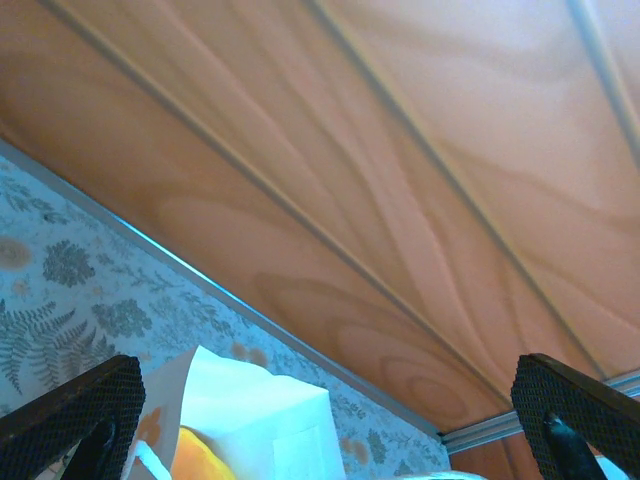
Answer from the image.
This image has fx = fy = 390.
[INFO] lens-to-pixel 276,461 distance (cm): 27.2
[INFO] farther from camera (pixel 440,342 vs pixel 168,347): pixel 440,342
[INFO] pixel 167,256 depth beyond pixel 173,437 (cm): 42.4
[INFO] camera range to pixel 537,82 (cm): 45.1
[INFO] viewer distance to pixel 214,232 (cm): 59.6
